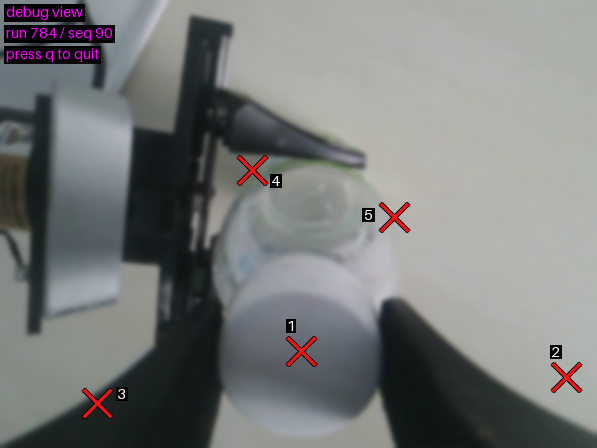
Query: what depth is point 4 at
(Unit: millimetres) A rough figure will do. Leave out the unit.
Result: 341
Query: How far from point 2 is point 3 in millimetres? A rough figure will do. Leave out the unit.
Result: 348
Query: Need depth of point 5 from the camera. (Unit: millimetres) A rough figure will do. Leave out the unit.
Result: 333
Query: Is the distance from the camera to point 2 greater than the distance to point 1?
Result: yep
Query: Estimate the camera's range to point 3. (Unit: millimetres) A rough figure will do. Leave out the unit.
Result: 72
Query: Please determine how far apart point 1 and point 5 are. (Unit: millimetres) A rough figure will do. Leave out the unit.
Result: 241
